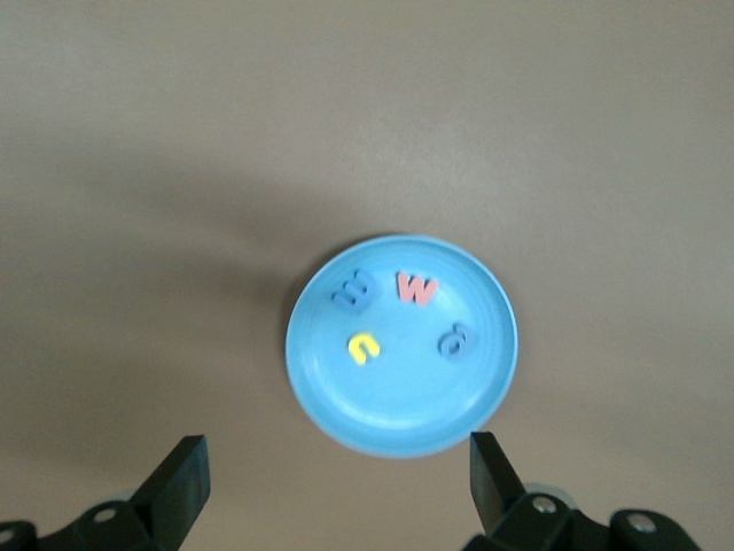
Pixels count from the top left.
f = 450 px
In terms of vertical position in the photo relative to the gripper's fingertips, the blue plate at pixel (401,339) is further up.
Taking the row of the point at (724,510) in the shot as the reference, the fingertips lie above it.
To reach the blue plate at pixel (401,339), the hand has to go right.
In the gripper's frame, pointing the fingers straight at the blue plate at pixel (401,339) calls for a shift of 4.1cm to the right and 2.1cm down.
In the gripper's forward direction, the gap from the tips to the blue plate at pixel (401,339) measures 22.5cm.
